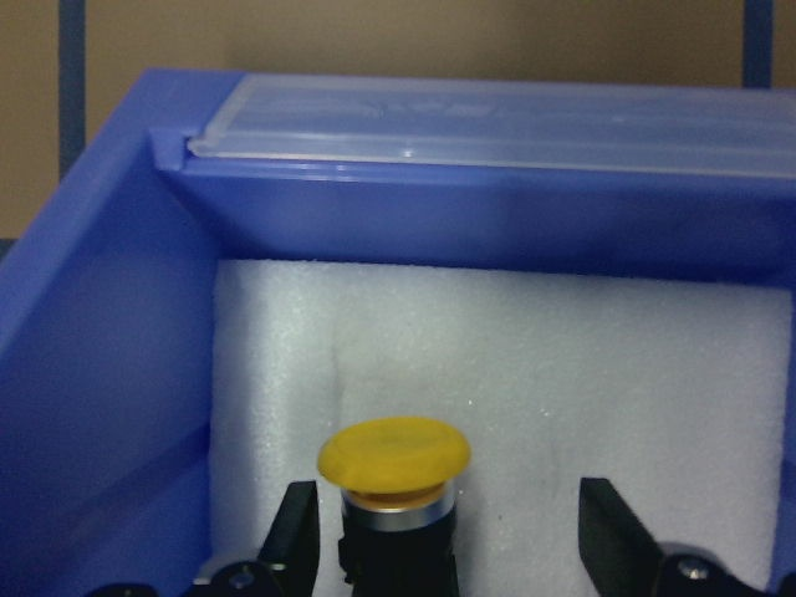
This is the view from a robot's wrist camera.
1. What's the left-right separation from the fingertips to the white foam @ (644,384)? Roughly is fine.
Right by 6 cm.
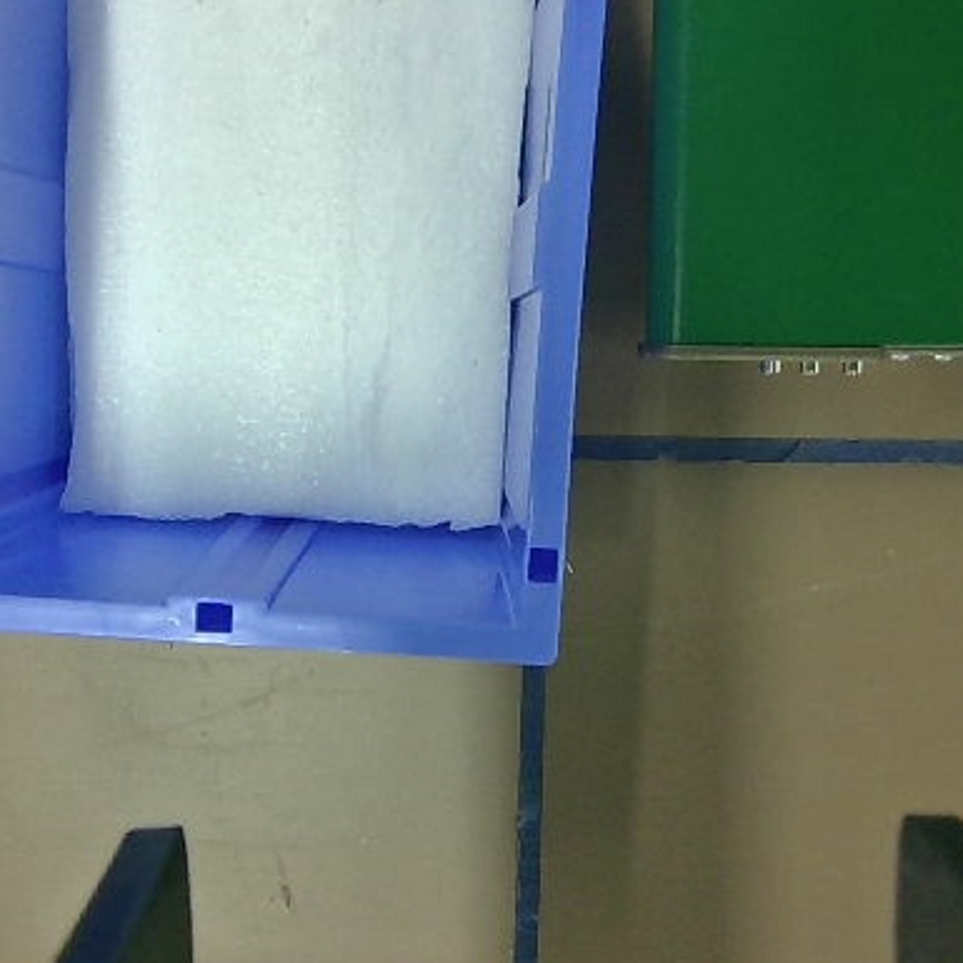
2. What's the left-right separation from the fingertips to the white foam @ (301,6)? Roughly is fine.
Left by 7 cm.
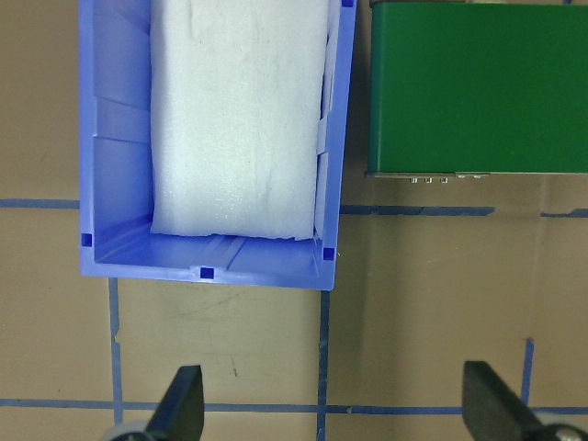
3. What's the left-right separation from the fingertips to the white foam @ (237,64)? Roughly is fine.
Left by 7 cm.
